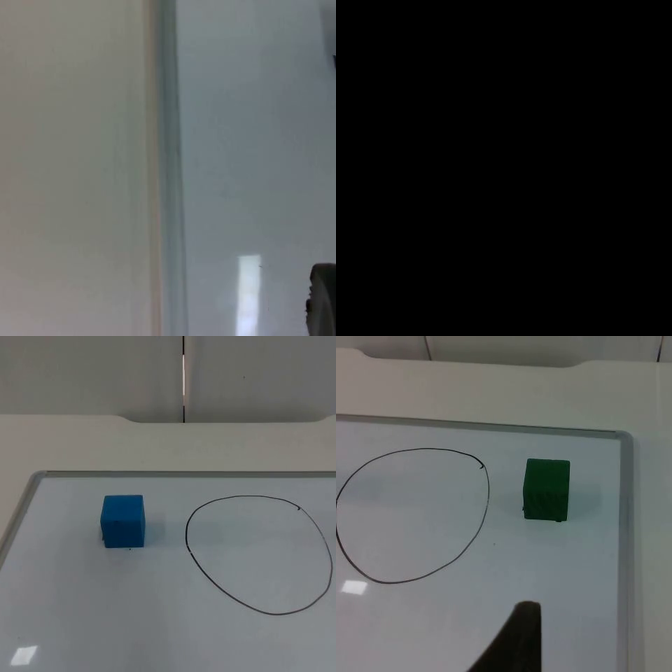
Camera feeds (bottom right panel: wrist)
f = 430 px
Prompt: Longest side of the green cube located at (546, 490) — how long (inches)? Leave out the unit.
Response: 2.7

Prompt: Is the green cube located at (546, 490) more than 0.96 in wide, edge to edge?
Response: yep

